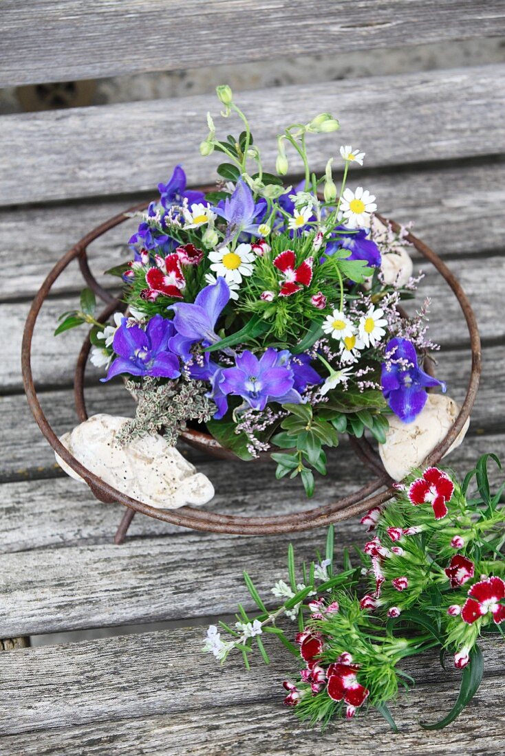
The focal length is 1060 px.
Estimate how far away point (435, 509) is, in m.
0.559
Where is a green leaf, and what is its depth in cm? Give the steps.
Location: (464, 689)
Edges: (441, 728), (481, 652)
Size in the image = √((481 - 441)² + (728 - 652)²) = 86 px
Real size ≈ 4.7 cm
Distance = focal length × real size / size in the image = 1060 × 4.7 / 86 = 57.9 cm
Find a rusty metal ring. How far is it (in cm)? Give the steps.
Location: (210, 445)
Edges: (25, 380), (445, 452)
Size in the image = √((445 - 25)² + (452 - 380)²) = 426 px
Real size ≈ 24.7 cm
Distance = focal length × real size / size in the image = 1060 × 24.7 / 426 = 61.5 cm
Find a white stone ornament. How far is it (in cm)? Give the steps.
Location: (135, 464)
Edges: (65, 434), (211, 497)
Size in the image = √((211 - 65)² + (497 - 434)²) = 159 px
Real size ≈ 9.3 cm
Distance = focal length × real size / size in the image = 1060 × 9.3 / 159 = 62.0 cm
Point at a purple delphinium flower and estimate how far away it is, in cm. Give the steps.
Location: (405, 380)
Edges: (397, 339), (411, 422)
Size in the image = √((411 - 397)² + (422 - 339)²) = 84 px
Real size ≈ 4.8 cm
Distance = focal length × real size / size in the image = 1060 × 4.8 / 84 = 60.6 cm
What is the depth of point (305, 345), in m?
0.577
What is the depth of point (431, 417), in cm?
62.4
